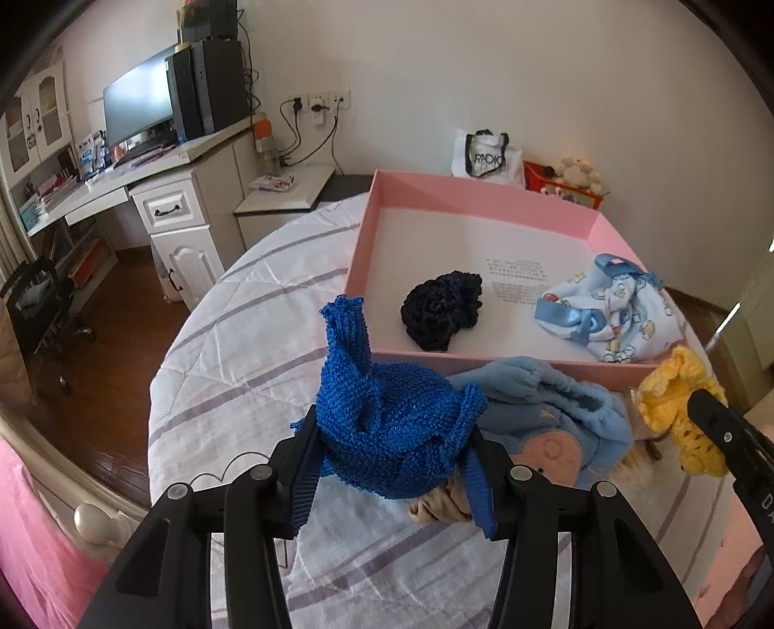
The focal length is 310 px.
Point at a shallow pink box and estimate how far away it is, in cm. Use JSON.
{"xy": [425, 226], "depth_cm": 32.3}
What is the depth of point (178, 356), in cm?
20.3
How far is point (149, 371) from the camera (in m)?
1.06
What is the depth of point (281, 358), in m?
0.20
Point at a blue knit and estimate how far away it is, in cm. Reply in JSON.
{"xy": [396, 426], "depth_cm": 10.1}
